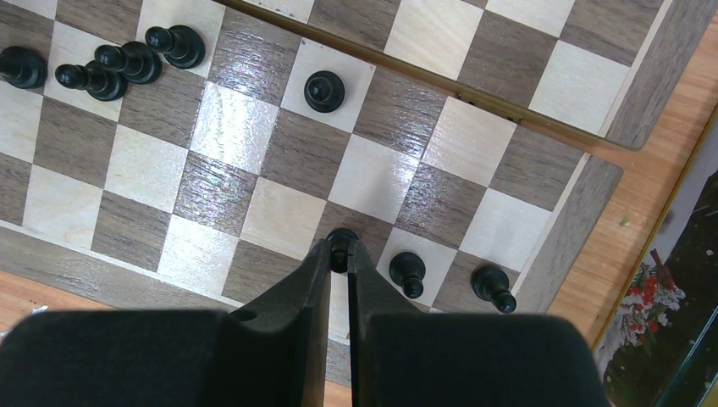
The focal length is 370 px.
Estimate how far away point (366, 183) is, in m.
0.15
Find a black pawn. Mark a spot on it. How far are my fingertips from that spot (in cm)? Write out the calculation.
Where the fingertips would meet: pixel (340, 249), depth ≈ 14.9 cm
Black pawn: pixel (175, 41), depth ≈ 13.1 cm
Forward = object depth - fingertip depth = 13.1 - 14.9 = -1.8 cm
Right of the fingertips ≈ -5.9 cm
Down from the fingertips ≈ -7.7 cm
Total distance = sqrt(forward^2 + right^2 + down^2) = sqrt((-1.8)^2 + (-5.9)^2 + (-7.7)^2) = 9.9 cm
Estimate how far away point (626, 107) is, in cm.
14.2
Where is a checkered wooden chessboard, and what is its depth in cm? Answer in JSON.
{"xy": [188, 181], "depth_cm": 15.4}
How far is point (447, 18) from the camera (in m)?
0.14
